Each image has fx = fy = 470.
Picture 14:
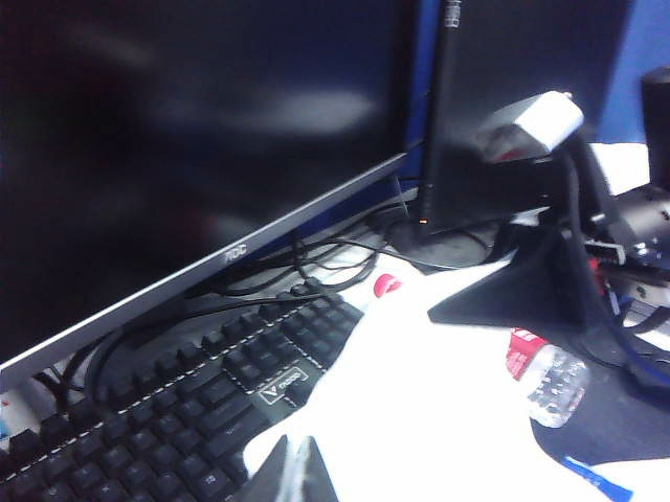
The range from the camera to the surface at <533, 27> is 560 mm.
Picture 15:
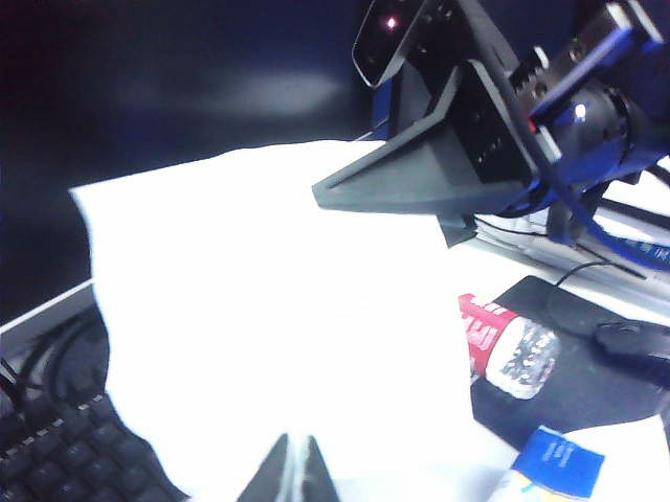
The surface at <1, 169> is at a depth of 230 mm.
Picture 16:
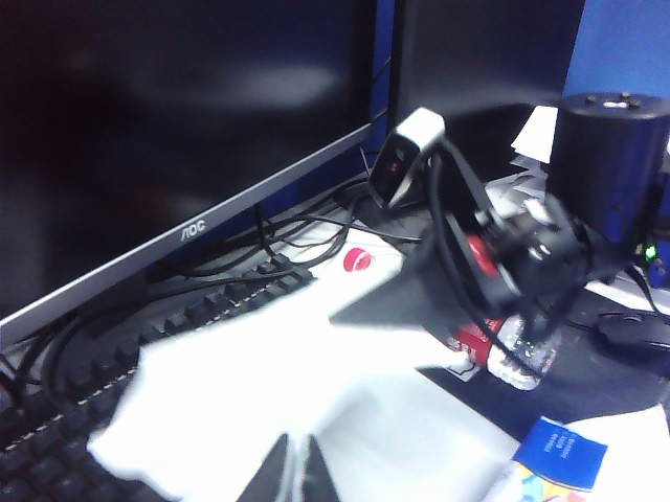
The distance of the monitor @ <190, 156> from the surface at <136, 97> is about 58 mm.
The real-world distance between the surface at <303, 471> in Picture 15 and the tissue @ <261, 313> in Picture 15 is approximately 99 mm.
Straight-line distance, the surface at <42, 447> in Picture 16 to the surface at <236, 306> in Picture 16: 173 mm.
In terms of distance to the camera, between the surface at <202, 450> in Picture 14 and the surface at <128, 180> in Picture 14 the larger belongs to the surface at <202, 450> in Picture 14.
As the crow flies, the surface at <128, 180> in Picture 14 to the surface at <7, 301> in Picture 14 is 88 mm.
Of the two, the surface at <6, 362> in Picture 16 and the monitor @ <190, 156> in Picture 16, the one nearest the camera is the monitor @ <190, 156> in Picture 16.
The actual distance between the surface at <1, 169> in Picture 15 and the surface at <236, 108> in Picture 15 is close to 173 mm.
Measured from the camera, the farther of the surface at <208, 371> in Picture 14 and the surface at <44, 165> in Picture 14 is the surface at <208, 371> in Picture 14.
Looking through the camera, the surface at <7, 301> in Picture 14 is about 240 mm away.
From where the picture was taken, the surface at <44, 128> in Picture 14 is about 232 mm away.
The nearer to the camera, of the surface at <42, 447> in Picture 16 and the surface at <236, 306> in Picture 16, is the surface at <42, 447> in Picture 16.
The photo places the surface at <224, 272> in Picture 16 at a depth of 526 mm.
